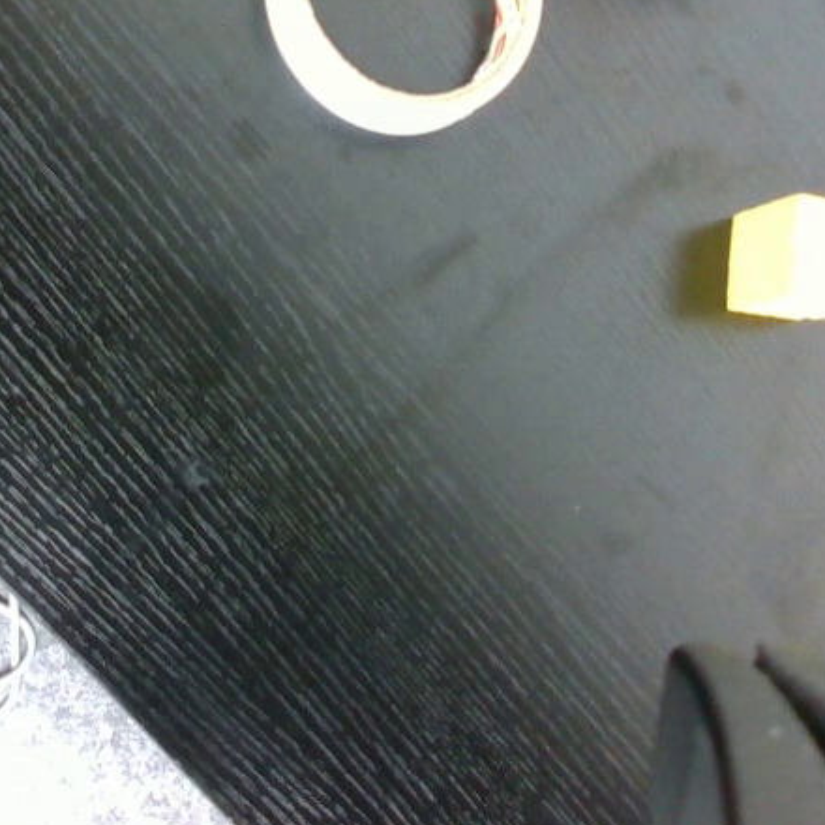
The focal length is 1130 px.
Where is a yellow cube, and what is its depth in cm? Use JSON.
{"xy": [805, 254], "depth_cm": 41.0}
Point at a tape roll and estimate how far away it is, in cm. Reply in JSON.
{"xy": [405, 34], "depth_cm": 40.5}
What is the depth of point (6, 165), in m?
0.356
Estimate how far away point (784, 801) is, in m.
0.084
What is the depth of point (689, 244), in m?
0.437
